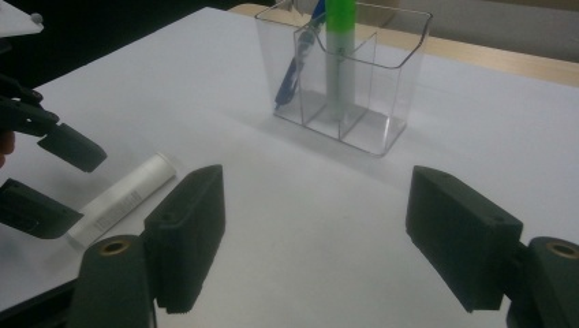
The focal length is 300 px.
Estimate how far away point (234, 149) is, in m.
0.285
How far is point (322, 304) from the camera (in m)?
0.183
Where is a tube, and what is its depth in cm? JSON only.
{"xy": [123, 198], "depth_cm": 23.3}
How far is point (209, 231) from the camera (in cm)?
8.3
